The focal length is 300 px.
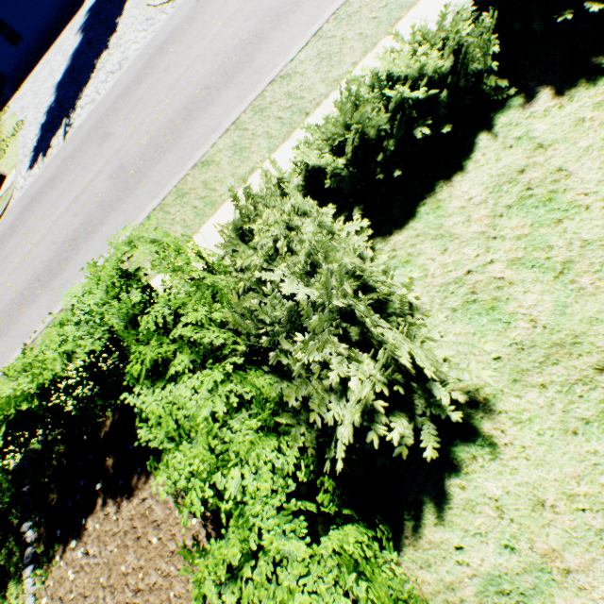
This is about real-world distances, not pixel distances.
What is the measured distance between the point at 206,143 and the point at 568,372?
847cm

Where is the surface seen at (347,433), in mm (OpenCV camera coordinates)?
(419, 1206, 2768)

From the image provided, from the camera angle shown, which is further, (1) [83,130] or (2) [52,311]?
(1) [83,130]

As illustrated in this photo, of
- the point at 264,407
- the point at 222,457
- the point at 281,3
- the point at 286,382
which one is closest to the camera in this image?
the point at 222,457

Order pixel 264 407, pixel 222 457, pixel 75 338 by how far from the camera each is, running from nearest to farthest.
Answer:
pixel 222 457, pixel 264 407, pixel 75 338

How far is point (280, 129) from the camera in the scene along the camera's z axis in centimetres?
636

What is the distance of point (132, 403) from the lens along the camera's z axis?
128 inches

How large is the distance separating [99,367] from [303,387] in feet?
12.4

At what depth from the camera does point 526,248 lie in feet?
11.9

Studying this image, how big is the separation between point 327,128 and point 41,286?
1022 cm

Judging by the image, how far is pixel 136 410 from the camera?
3.20 m

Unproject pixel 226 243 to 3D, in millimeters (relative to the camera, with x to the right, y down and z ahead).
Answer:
(-1024, -805, 4121)

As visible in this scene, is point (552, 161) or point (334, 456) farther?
point (552, 161)

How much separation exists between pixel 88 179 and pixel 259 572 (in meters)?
12.6

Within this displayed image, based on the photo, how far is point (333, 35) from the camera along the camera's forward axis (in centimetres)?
656

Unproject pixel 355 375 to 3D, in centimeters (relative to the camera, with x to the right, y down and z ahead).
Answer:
(55, 75, 311)

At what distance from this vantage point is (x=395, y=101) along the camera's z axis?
14.2 ft

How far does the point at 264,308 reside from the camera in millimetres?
3391

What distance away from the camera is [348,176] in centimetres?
438

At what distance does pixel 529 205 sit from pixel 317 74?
512cm

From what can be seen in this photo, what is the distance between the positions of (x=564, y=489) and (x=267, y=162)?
656 centimetres

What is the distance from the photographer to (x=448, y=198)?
169 inches

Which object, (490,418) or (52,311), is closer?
(490,418)
